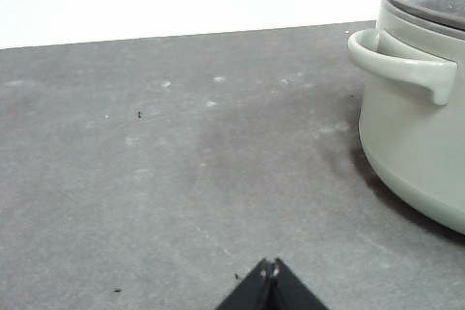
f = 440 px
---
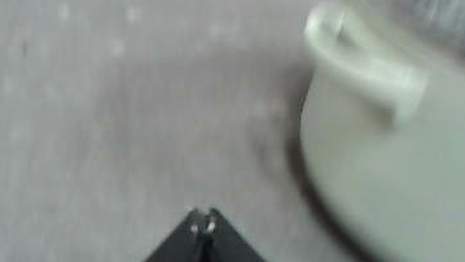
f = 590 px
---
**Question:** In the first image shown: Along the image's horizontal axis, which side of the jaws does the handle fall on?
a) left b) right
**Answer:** b) right

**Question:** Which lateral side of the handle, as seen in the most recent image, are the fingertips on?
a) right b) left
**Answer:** b) left

